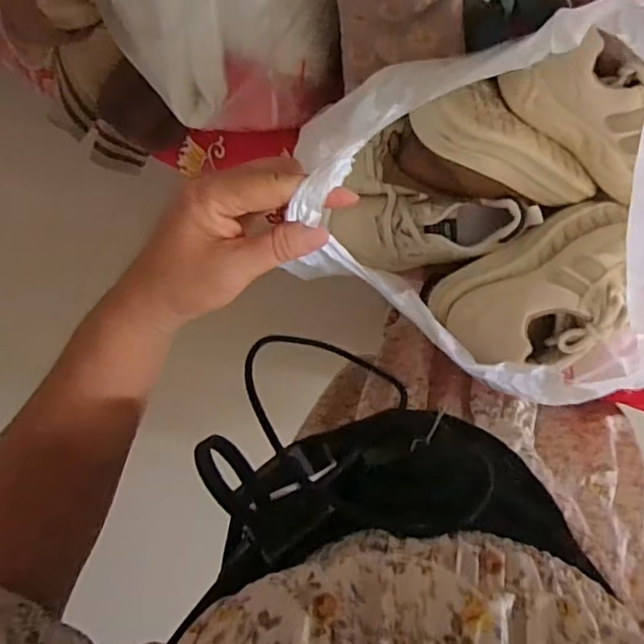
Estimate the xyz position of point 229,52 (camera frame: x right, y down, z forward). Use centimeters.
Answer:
(-9.8, -29.4, 61.2)

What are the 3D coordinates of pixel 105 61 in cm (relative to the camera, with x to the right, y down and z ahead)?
(-26.6, -32.6, 71.4)

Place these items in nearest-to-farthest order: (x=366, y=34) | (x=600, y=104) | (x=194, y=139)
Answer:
(x=600, y=104), (x=366, y=34), (x=194, y=139)

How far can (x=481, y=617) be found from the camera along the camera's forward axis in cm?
21.4

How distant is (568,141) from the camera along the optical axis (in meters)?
0.56

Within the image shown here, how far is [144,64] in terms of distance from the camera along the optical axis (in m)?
0.63

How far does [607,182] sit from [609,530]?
349mm

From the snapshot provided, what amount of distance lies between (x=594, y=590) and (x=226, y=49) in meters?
0.58

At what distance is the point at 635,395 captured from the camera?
681 mm

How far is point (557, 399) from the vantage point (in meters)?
0.47

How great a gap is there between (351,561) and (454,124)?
39.3 centimetres

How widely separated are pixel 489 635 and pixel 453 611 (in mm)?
15

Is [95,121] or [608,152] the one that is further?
[95,121]

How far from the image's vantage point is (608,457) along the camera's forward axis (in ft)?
1.91

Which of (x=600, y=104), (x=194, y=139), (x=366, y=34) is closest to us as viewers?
(x=600, y=104)

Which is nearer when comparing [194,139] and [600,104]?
[600,104]

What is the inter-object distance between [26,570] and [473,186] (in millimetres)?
479

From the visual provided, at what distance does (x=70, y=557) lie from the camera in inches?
14.74

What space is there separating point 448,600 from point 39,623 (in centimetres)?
22.9

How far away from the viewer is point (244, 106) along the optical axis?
0.64m

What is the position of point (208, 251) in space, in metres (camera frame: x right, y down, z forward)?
(-0.057, -0.038, 0.301)

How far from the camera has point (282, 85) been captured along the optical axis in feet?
2.07

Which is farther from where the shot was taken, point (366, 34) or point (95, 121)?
point (95, 121)
